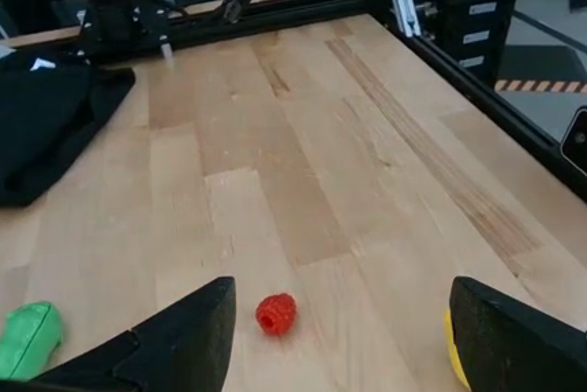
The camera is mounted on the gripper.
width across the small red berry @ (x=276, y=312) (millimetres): 24
